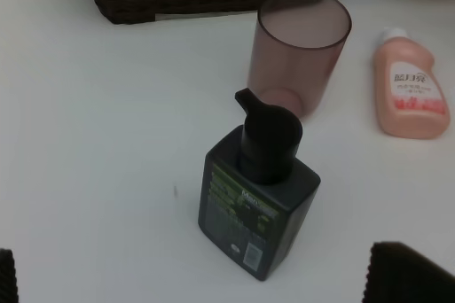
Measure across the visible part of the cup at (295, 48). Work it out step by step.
Actual size ≈ 6.9 cm
Endpoints: (254, 31), (334, 65)
Size in the image = √((334 − 254)² + (65 − 31)²) = 87 px
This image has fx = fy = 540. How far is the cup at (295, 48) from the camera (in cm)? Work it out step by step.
Depth = focal length × actual size / size in the image = 540 × 6.9 / 87 = 42.8 cm
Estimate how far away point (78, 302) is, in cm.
38.6
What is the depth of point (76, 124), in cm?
48.7
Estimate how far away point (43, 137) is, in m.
0.477
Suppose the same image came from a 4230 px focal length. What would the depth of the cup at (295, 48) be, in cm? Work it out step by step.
Depth = focal length × actual size / size in the image = 4230 × 6.9 / 87 = 335.5 cm
